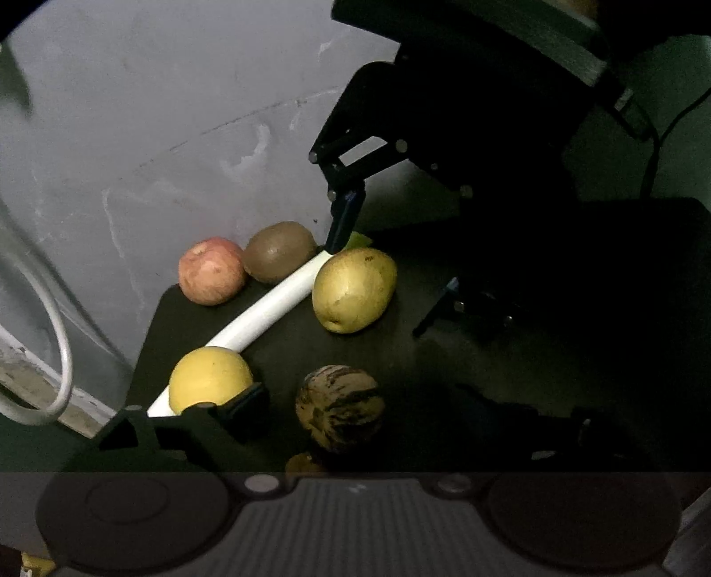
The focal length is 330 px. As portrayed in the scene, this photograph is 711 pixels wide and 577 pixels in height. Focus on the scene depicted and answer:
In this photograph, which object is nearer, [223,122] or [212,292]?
[223,122]

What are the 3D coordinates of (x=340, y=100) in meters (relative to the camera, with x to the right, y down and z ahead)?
(-0.010, -0.108, 0.147)

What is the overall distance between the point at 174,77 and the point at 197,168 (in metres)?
0.09

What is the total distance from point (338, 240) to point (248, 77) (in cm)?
14.2

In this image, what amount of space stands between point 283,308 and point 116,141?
216 millimetres

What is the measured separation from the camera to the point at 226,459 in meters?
0.07

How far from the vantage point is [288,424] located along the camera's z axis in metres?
0.20

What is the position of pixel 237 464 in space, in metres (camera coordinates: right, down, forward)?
(-0.029, 0.036, 0.068)

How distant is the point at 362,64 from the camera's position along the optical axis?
0.19 metres

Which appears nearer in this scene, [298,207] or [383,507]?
[383,507]

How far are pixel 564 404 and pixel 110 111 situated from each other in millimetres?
392

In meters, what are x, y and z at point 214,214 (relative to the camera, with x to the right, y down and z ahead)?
(-0.136, -0.089, 0.279)

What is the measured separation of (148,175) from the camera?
0.24m

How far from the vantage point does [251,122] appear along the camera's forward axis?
0.21m

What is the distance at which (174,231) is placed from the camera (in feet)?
0.95

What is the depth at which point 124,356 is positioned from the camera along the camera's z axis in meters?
0.47

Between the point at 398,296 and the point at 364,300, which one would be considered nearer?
the point at 364,300

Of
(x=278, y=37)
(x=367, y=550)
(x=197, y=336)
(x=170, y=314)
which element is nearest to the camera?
(x=367, y=550)

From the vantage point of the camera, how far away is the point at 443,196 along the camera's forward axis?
264mm

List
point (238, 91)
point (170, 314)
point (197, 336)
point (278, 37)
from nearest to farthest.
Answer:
point (278, 37) → point (238, 91) → point (197, 336) → point (170, 314)

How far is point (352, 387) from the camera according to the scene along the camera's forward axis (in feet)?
0.49

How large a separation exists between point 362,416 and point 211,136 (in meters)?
0.23

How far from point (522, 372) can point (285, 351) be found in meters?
0.16
